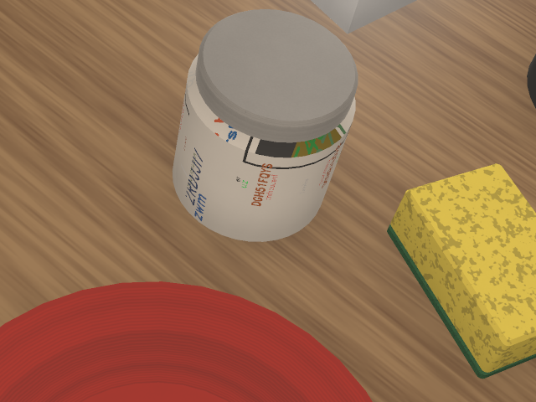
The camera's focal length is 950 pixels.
The point at column 249, row 368 has a depth from the camera of 17.8 in.
The z-distance from the camera to the point at column 188, row 376 is 17.7 in.
Along the camera's viewing axis, the point at column 193, row 394 is 17.5 in out.
